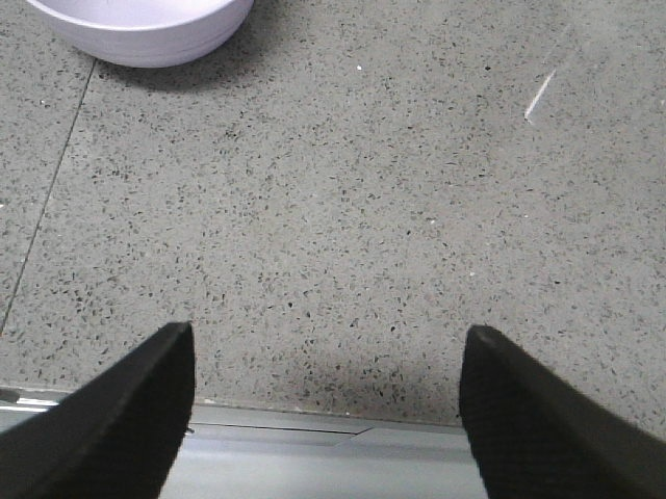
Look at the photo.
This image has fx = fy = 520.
[request] Estimate the gripper-frame move that brings the fingertips to the bowl. Round it.
[reply] 9 cm left, 7 cm up and 16 cm forward.
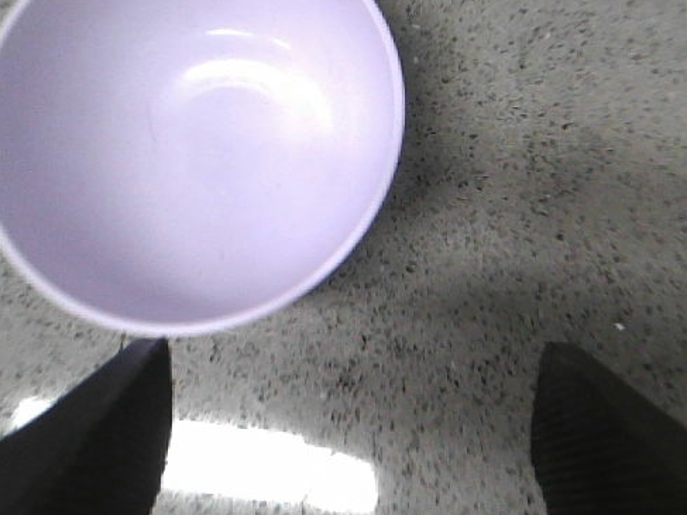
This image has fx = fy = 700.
[request] Estimate the gripper-frame move that brings the fingertips to the bowl. Round it.
[reply] 6 cm left, 2 cm up and 17 cm forward.
